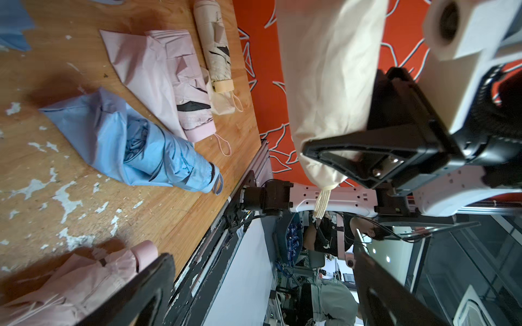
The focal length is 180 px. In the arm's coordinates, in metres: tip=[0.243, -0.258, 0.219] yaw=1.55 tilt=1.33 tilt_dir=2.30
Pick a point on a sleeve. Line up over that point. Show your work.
Sleeve: pixel (330, 85)
Spot straight below the gripper: (42, 240)
Gap right in the picture ~ 0.010 m
Gap up in the picture ~ 0.095 m
Picture right, in the arm's axes = (cos(yaw), sin(yaw)) = (cos(1.55), sin(1.55)) = (0.021, 1.000)
Picture up, in the arm's axes = (-sin(yaw), cos(yaw)) = (-1.000, 0.021)
Move = gap right * picture right + gap up * picture up = 0.010 * (0.021, 1.000) + 0.095 * (-1.000, 0.021) = (-0.095, 0.012) m
New position = tip + move = (0.243, -0.258) + (-0.095, 0.012) = (0.148, -0.246) m
Length of the move = sqrt((-0.095)**2 + 0.012**2) = 0.096 m
Already lined up (within 0.02 m)? 0.096 >= 0.02, so no
